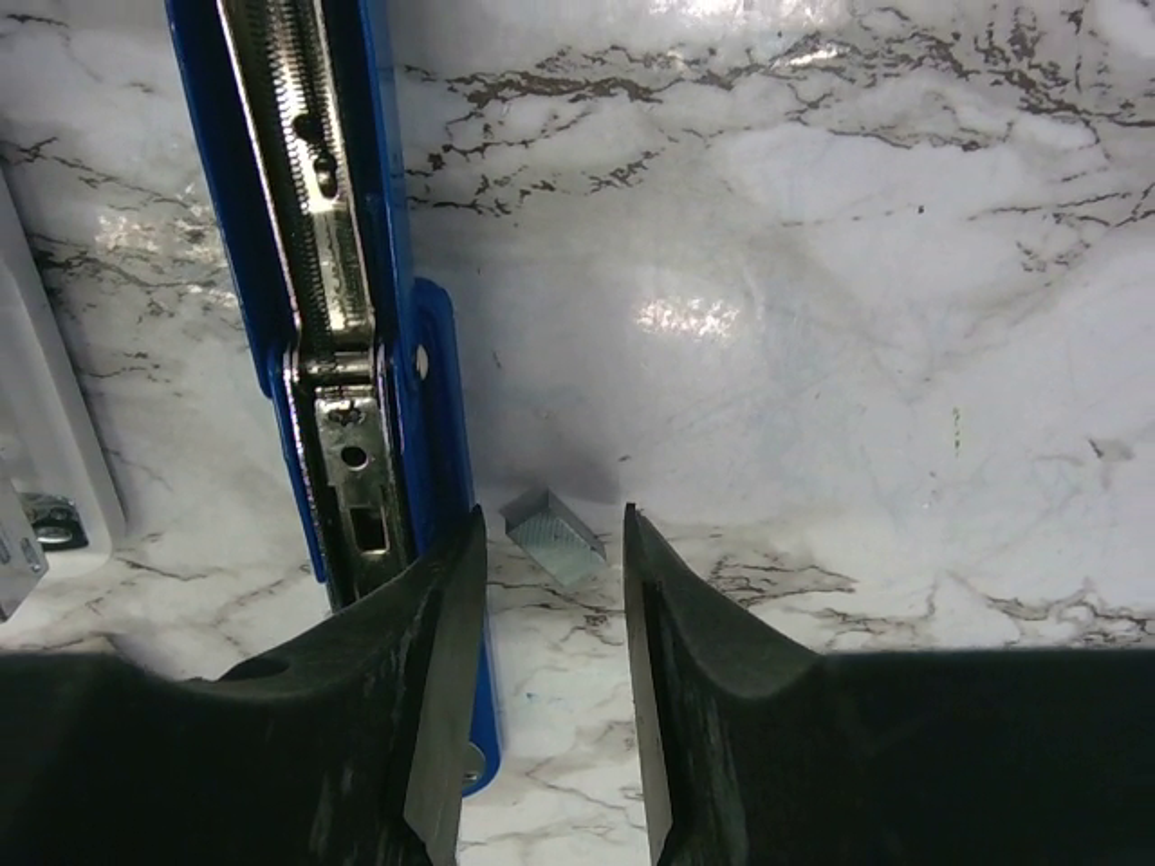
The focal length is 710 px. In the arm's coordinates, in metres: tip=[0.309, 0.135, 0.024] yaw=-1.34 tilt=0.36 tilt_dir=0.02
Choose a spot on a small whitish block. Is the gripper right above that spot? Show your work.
Small whitish block: pixel (544, 527)
Going straight down, the gripper lands at: (551, 510)
Gap right in the picture ≈ -0.001 m
Gap up in the picture ≈ -0.005 m
Picture right, in the arm's axes = (cos(yaw), sin(yaw)) = (cos(-1.34), sin(-1.34)) = (0.229, -0.973)
Picture up, in the arm's axes = (-sin(yaw), cos(yaw)) = (0.973, 0.229)
Move = gap right × picture right + gap up × picture up = -0.001 × (0.229, -0.973) + (-0.005) × (0.973, 0.229) = (-0.005, 0.000) m
Target = tip + move = (0.309, 0.135) + (-0.005, 0.000) = (0.304, 0.135) m
Distance to move = √((-0.005)² + 0.000²) = 0.005 m
Lined up (within 0.02 m)? 0.005 < 0.02, so yes
